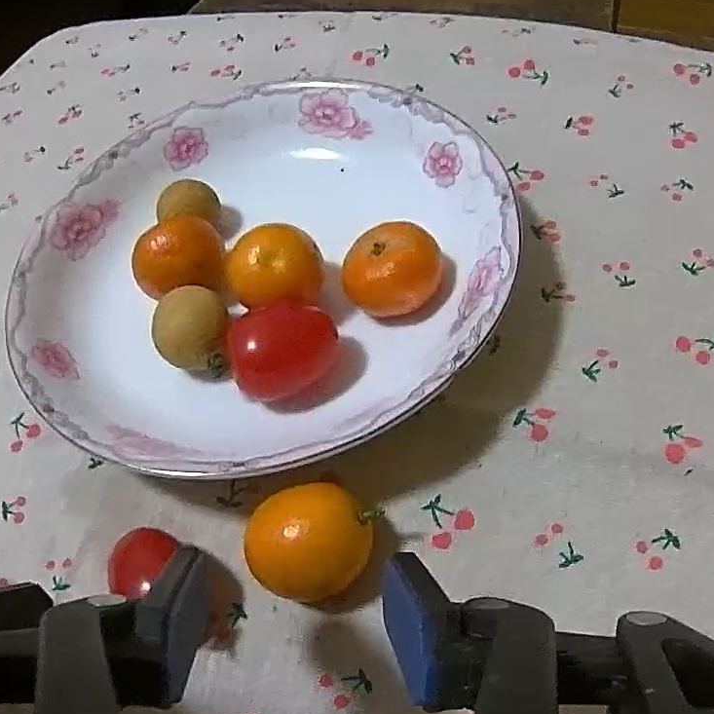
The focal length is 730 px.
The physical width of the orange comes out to 0.036m.
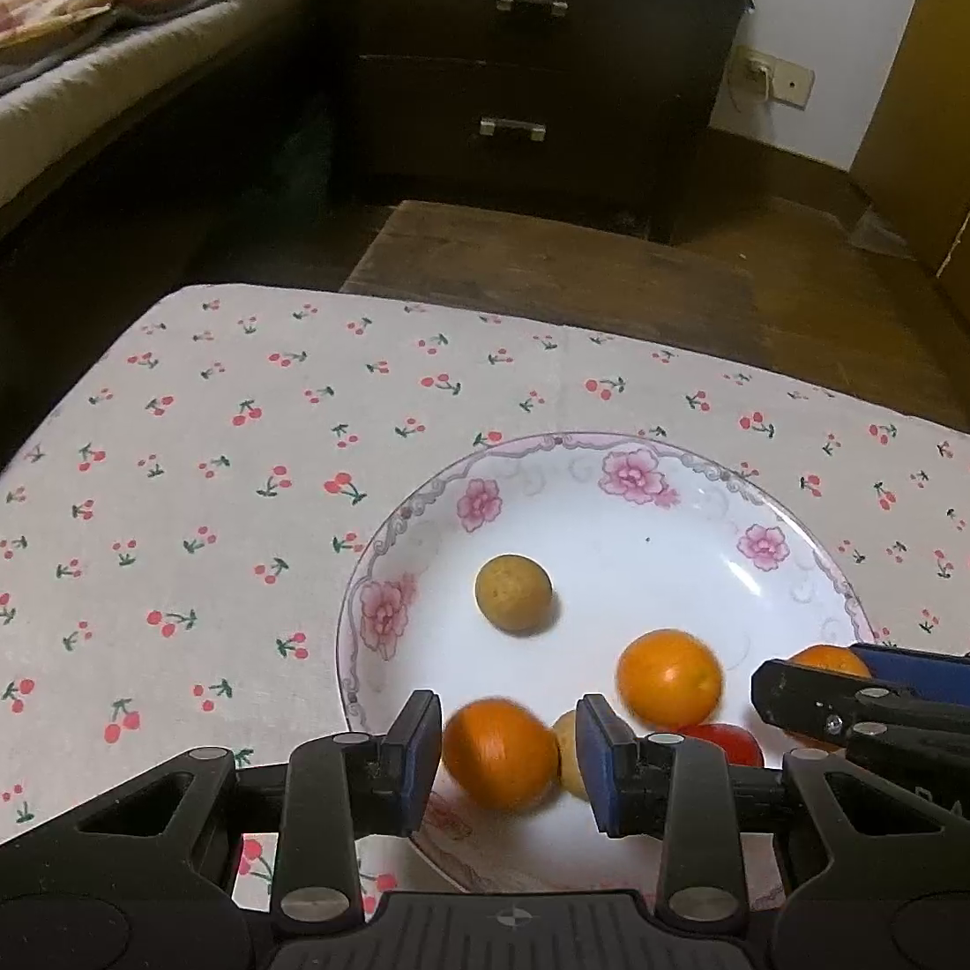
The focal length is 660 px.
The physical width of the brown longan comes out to 0.026m.
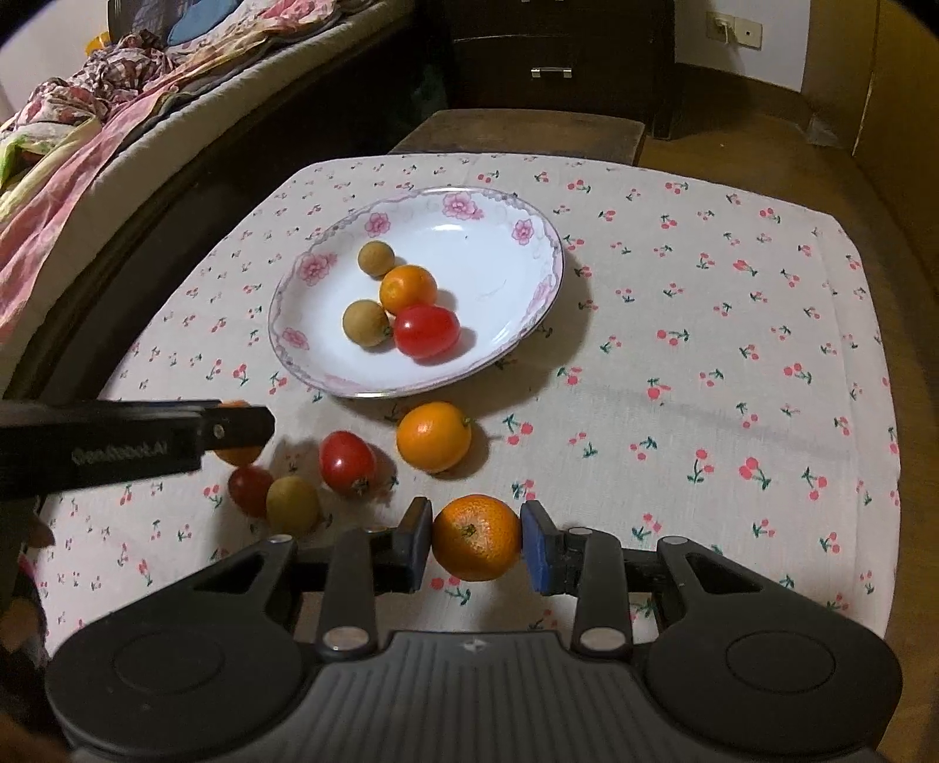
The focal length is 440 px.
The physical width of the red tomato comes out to 0.036m.
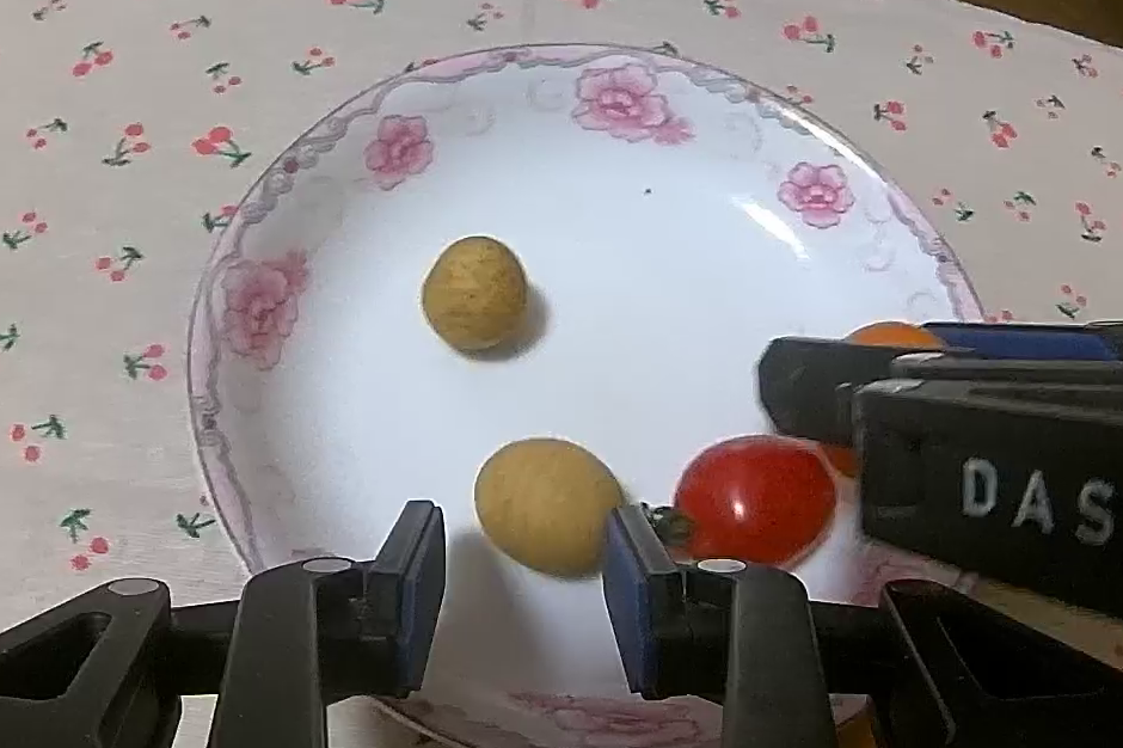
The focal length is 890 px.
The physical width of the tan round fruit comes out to 0.025m.
